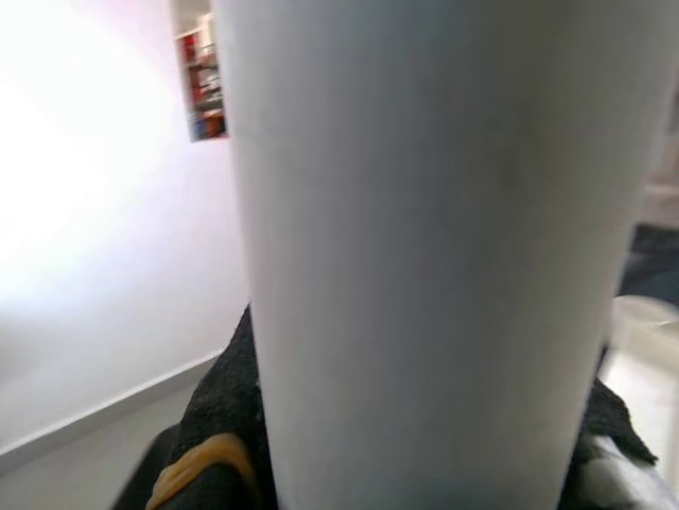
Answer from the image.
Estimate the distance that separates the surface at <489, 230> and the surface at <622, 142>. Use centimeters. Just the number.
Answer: 1.6
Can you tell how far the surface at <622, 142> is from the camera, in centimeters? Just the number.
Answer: 4.3
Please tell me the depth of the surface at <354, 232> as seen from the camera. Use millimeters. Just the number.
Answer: 45
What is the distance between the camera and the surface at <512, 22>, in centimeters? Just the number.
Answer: 3.7
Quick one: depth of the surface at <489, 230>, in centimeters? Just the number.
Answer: 4.3
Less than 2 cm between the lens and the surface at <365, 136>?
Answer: Nope.
